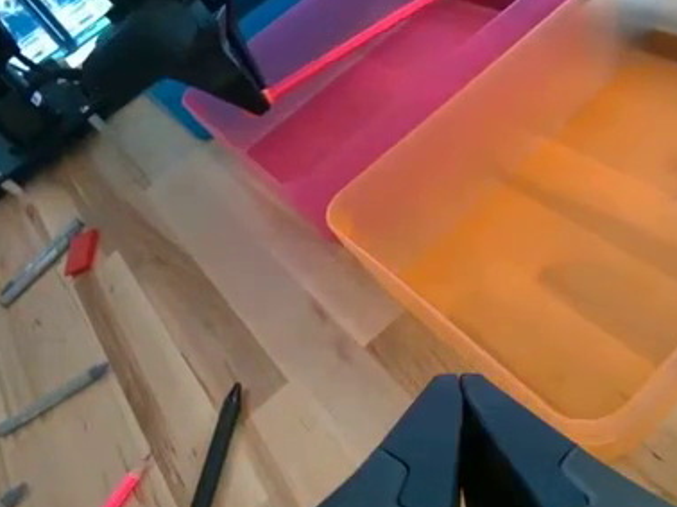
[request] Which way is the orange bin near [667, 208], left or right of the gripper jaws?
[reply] Right.
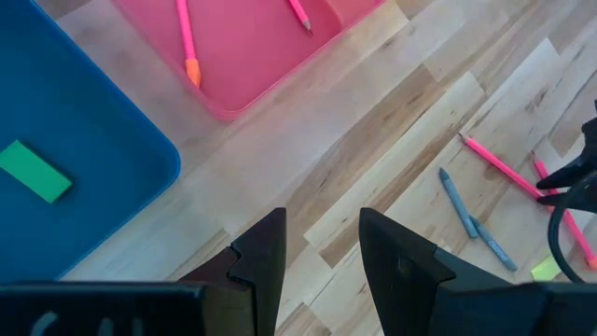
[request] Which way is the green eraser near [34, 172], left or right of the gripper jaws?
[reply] Left.
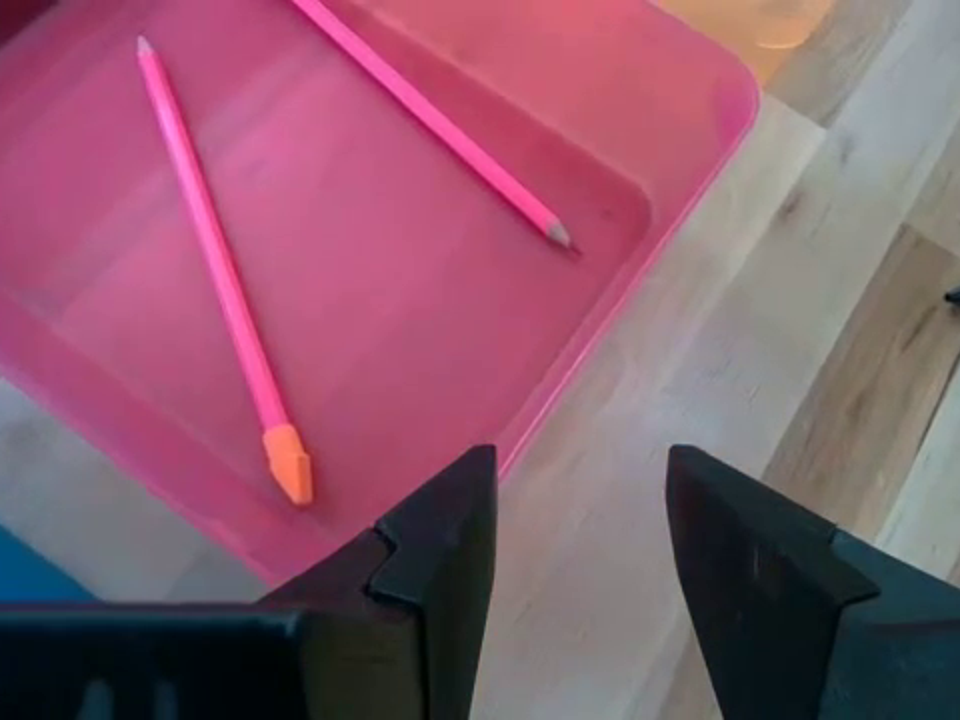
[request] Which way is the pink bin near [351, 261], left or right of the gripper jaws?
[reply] Left.
